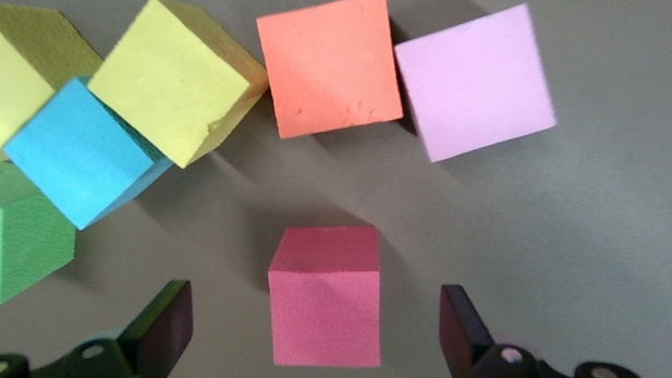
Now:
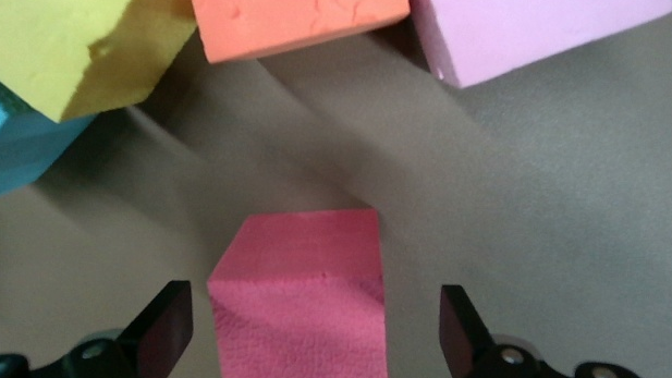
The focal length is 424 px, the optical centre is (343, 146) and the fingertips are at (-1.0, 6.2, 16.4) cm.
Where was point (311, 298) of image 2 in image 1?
[333, 285]
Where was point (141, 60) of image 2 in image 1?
[228, 126]
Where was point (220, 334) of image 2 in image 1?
[273, 305]
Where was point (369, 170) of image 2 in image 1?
[373, 201]
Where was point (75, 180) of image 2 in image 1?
[165, 196]
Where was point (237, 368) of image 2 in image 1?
[283, 328]
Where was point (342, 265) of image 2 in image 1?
[353, 264]
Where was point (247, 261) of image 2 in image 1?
[291, 259]
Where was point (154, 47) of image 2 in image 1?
[236, 117]
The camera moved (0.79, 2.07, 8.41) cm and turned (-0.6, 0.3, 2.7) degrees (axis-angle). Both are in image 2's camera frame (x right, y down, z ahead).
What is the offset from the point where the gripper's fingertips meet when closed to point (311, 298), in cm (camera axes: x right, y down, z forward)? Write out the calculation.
Same point in image 1: (333, 285)
Lens distortion: small
With the camera's turn undone = (333, 285) rotated by (0.6, -0.3, -2.7) degrees = (337, 280)
Disparity in x = 337 − 311 = 26 px
Pixels from centre = 337 − 343 = -6 px
Depth = (focal length × move right − pixels from centre × move ahead) ÷ disparity = (424 × 0.79 − (-6) × 8.41) ÷ 26 = (334.96 − (-50.46)) ÷ 26 = 385.42 ÷ 26 = 14.8 cm
Right of the camera = (x − centre x) × depth ÷ focal length = (311 − 343) × 14.8 ÷ 424 = -1.1 cm
Down from the camera = (y − centre y) × depth ÷ focal length = (298 − 146) × 14.8 ÷ 424 = 5.3 cm
From the fingertips = (right, down, depth) − fingertips = (-1.1, 5.3, 14.8) − (-1.0, 6.2, 16.4) = (-0.1, -0.9, -1.6) cm
Between the fingers? maybe
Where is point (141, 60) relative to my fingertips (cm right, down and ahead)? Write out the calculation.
Same point in image 1: (228, 126)
Lens distortion: small
With the camera's turn undone = (228, 126) rotated by (0.6, -0.3, -2.7) degrees = (225, 127)
Disparity in x = 225 − 141 = 84 px
Pixels from centre = 225 − 343 = -118 px
Depth = (focal length × move right − pixels from centre × move ahead) ÷ disparity = (424 × 0.79 − (-118) × 8.41) ÷ 84 = (334.96 − (-992.38)) ÷ 84 = 1327.34 ÷ 84 = 15.8 cm
Right of the camera = (x − centre x) × depth ÷ focal length = (141 − 343) × 15.8 ÷ 424 = -7.5 cm
Down from the camera = (y − centre y) × depth ÷ focal length = (60 − 146) × 15.8 ÷ 424 = -3.2 cm
From the fingertips = (right, down, depth) − fingertips = (-7.5, -3.2, 15.8) − (-1.0, 6.2, 16.4) = (-6.5, -9.4, -0.6) cm
Between the fingers? no
